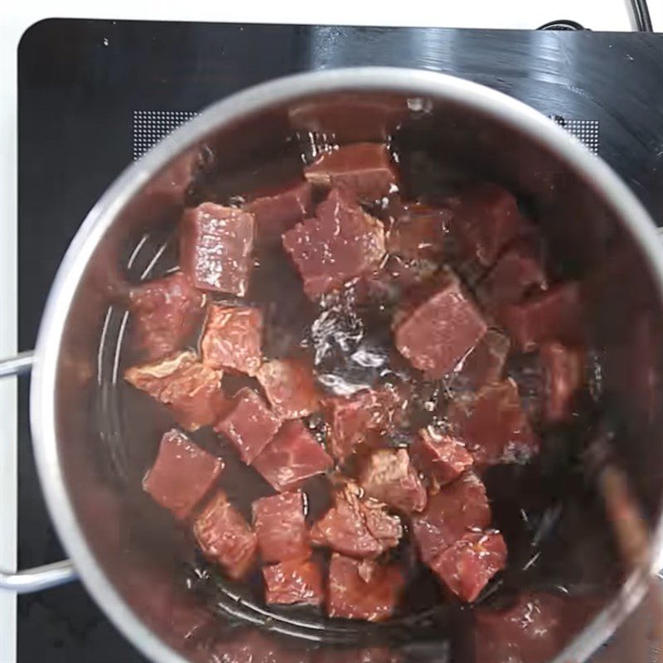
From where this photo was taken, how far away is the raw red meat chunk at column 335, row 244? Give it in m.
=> 0.473 m
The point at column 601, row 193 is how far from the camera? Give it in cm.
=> 41.6 cm
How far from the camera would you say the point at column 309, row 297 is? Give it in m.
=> 0.484 m
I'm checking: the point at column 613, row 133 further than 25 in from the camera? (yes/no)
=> no
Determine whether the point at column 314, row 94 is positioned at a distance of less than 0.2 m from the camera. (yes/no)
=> no
